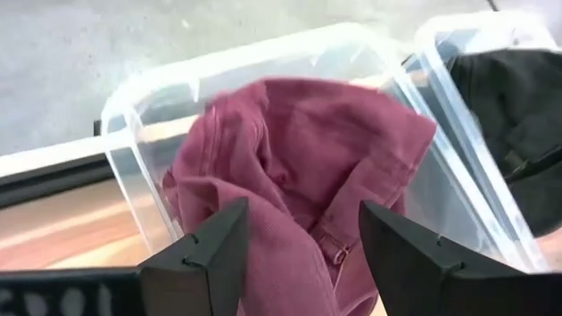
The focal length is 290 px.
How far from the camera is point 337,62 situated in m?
0.221

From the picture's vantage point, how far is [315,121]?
0.189 m

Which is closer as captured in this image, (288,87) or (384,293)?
(384,293)

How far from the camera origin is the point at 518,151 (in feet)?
0.979

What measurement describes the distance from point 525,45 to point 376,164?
250mm

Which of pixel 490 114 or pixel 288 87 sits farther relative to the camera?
pixel 490 114

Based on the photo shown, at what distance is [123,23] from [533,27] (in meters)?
1.279

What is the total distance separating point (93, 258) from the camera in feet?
0.794

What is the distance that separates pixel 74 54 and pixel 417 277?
1318 mm

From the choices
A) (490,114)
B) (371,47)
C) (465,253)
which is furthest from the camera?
(490,114)

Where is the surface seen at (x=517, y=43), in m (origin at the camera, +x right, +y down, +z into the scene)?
(0.247, -0.119, 0.298)

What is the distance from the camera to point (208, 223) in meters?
0.081

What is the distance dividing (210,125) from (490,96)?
29.9 centimetres

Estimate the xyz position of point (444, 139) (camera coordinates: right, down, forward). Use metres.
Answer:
(0.117, -0.013, 0.204)

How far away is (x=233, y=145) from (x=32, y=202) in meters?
0.201

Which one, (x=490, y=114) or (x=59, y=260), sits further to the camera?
(x=490, y=114)

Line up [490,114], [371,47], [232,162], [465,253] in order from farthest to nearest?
1. [490,114]
2. [371,47]
3. [232,162]
4. [465,253]

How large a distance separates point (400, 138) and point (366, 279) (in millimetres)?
92

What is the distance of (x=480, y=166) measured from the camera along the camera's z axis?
0.686ft

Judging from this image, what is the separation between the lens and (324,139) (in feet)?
0.617

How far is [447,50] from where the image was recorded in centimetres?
27.2

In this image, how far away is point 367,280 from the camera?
18.3 centimetres

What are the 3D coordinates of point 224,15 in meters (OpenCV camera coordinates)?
(-0.248, -0.623, 1.264)
